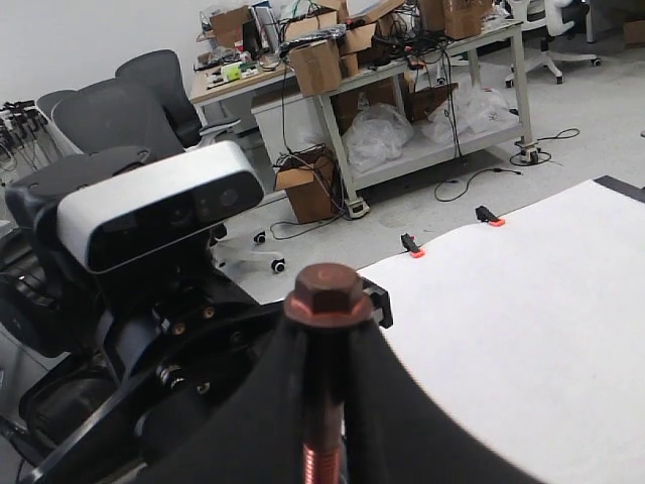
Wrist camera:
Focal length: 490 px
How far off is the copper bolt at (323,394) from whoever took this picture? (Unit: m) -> I'd say 0.110 meters.
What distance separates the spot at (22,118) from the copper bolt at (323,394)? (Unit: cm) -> 511.6 centimeters or so.
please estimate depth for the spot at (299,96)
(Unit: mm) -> 2986 millimeters from the camera.
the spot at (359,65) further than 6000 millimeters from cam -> No.
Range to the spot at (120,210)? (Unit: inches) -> Looks like 6.6 inches.
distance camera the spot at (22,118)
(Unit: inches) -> Its depth is about 171.6 inches.
